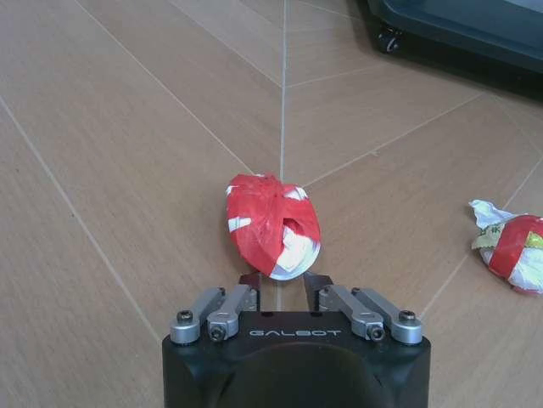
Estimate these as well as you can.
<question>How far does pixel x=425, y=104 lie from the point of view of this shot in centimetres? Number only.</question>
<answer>47.3</answer>
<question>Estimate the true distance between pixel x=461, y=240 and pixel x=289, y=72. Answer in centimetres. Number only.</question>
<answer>28.6</answer>
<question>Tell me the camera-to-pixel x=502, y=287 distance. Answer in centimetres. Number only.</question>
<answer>27.0</answer>
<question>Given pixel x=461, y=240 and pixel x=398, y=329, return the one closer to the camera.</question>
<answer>pixel x=398, y=329</answer>
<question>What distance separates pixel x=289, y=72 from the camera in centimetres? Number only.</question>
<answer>43.4</answer>
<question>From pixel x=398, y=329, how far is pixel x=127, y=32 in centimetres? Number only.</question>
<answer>43.3</answer>
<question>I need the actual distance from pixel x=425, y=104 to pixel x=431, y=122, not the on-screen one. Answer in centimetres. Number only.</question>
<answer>5.1</answer>
